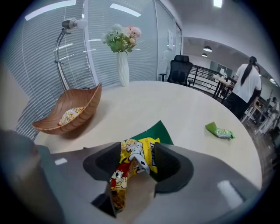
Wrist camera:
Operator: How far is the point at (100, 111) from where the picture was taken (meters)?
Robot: 0.219 metres
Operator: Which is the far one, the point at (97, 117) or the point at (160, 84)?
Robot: the point at (160, 84)
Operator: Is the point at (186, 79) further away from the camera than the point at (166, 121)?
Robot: yes
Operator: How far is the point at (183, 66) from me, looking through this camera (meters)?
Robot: 1.101 metres
